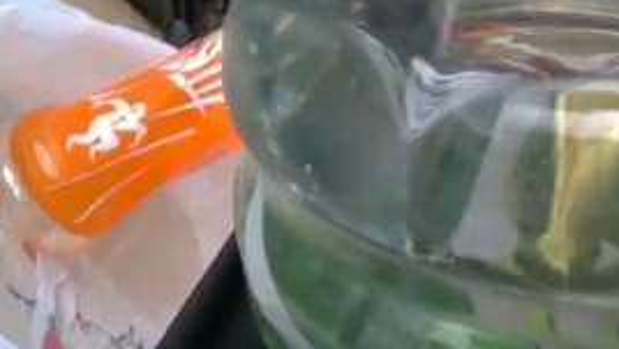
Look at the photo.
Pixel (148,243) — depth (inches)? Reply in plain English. It's roughly 18.5 inches from the lens.
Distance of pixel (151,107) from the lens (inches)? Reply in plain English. Estimated at 14.7 inches.
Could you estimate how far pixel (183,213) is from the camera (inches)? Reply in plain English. Roughly 19.3 inches from the viewpoint.
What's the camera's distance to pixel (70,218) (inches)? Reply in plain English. I'd estimate 15.3 inches.
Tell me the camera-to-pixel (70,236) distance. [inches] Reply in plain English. Estimated at 15.9 inches.
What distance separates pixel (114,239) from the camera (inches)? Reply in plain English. I'd estimate 17.5 inches.
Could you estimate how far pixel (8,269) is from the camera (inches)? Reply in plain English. 14.3 inches.
